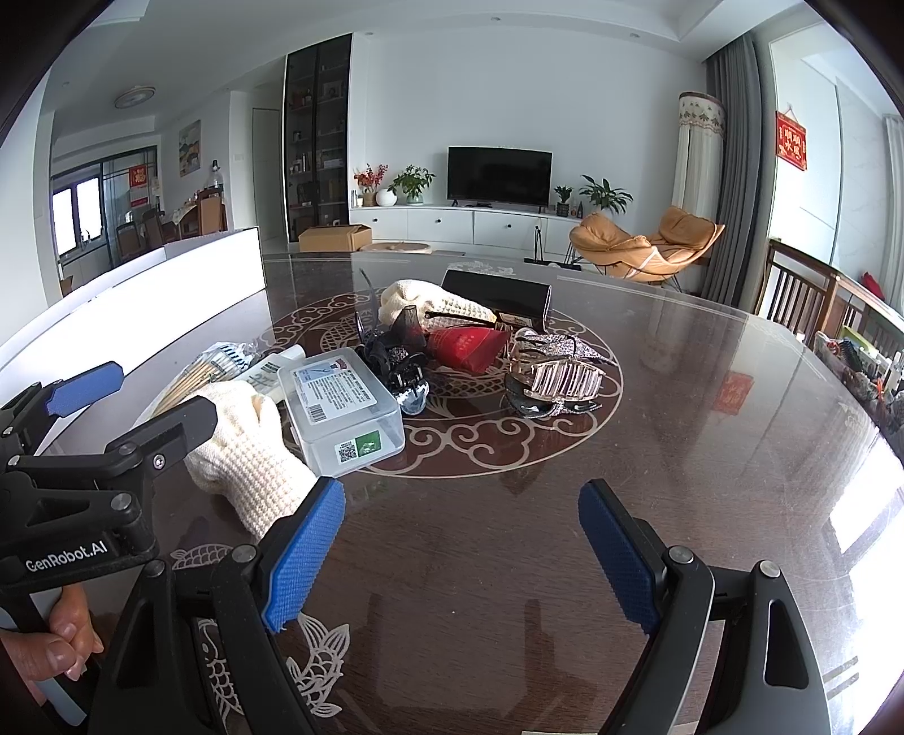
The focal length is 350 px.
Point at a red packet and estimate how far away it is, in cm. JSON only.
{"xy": [466, 347], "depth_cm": 23.3}
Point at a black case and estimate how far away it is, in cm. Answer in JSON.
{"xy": [500, 294], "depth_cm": 31.1}
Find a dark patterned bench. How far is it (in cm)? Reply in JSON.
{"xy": [707, 396], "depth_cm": 26.6}
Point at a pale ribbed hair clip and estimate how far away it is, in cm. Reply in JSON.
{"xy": [565, 381], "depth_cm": 21.4}
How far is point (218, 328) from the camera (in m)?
0.357
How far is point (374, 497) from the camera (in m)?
0.175
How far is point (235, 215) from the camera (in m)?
3.426
